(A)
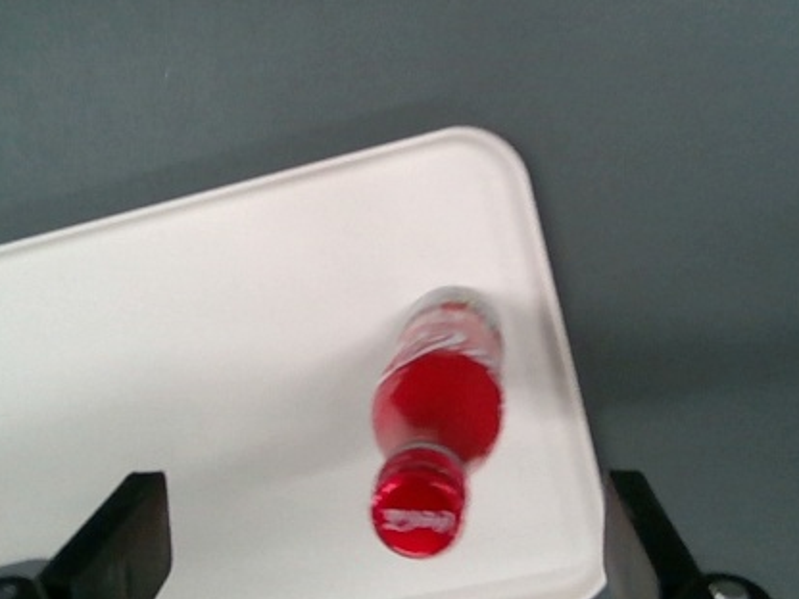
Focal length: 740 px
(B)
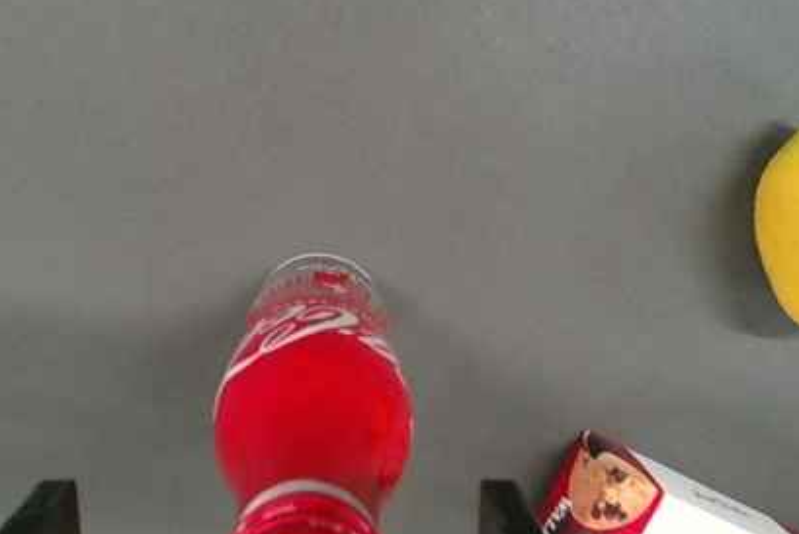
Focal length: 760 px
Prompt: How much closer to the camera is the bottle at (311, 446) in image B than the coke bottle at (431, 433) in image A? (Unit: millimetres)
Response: 92 mm

